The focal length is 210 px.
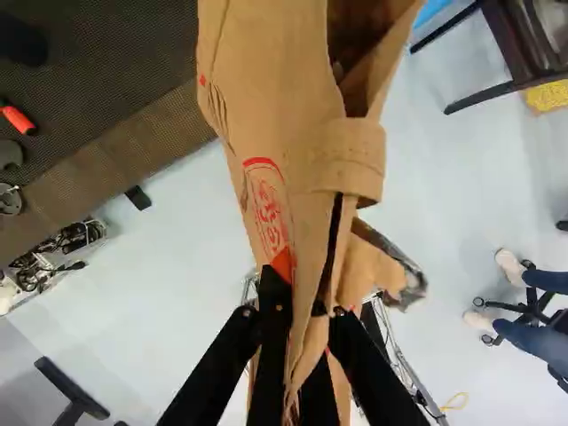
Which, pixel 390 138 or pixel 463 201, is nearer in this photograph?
pixel 390 138

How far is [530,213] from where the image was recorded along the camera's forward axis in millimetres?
1324

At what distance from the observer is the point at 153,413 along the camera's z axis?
1.434 meters

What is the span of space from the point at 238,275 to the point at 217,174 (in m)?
0.585

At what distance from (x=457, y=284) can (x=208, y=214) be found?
1.648m

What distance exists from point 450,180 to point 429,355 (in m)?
1.270

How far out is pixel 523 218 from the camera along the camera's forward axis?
4.361 ft

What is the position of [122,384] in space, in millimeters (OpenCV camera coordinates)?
(-1122, 1074, 1354)

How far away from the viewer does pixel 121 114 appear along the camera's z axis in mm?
426

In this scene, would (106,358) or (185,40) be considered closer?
(185,40)

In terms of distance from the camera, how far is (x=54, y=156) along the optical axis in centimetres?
43.0

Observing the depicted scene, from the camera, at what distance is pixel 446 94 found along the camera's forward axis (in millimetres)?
1104

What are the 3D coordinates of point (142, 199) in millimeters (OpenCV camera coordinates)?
(-756, -115, 1062)

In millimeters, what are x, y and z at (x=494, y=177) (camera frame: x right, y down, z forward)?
(1211, -264, 1244)

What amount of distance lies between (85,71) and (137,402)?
1939 millimetres

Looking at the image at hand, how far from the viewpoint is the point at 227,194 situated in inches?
44.13

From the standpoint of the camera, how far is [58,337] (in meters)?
1.231

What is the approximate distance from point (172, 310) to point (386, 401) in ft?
4.806

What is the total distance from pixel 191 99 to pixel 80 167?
28.0cm

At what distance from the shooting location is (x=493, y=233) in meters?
1.337

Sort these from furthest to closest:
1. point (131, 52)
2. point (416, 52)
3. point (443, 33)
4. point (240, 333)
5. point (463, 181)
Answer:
point (463, 181), point (416, 52), point (443, 33), point (131, 52), point (240, 333)

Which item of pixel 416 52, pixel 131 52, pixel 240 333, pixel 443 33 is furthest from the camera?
pixel 416 52
